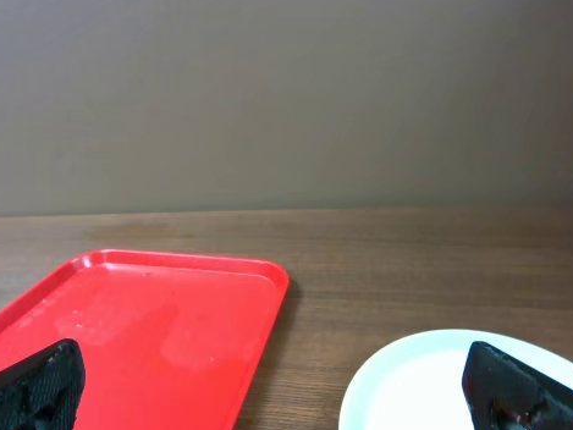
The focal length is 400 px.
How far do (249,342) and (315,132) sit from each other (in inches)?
13.40

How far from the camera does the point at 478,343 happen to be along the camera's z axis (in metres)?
0.09

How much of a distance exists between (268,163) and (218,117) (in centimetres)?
10.2

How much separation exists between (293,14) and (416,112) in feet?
0.71

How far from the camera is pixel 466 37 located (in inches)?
20.44

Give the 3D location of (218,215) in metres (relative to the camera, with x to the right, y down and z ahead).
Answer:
(-0.110, 0.001, 0.633)

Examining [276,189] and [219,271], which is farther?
[276,189]

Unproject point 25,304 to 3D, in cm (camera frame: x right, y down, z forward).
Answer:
(-29.3, 10.1, 43.1)

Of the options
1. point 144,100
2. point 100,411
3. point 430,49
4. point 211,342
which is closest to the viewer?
point 100,411

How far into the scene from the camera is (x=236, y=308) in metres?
0.41

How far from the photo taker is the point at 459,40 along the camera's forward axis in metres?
0.52

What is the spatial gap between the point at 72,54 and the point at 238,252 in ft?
1.27

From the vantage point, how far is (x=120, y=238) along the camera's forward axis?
0.59 m

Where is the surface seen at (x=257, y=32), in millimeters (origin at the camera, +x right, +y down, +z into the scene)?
(-40, -250, 538)

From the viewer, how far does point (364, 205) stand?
2.079 ft

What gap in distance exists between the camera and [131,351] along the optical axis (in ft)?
1.19

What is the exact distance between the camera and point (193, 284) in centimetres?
45.5

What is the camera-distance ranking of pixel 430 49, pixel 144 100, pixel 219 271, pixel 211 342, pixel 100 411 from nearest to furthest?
pixel 100 411 < pixel 211 342 < pixel 219 271 < pixel 430 49 < pixel 144 100

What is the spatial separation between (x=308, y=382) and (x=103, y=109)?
514mm

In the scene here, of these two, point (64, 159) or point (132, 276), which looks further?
point (64, 159)

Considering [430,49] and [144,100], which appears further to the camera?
[144,100]

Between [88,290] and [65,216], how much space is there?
28.3cm

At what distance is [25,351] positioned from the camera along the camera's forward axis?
372 mm
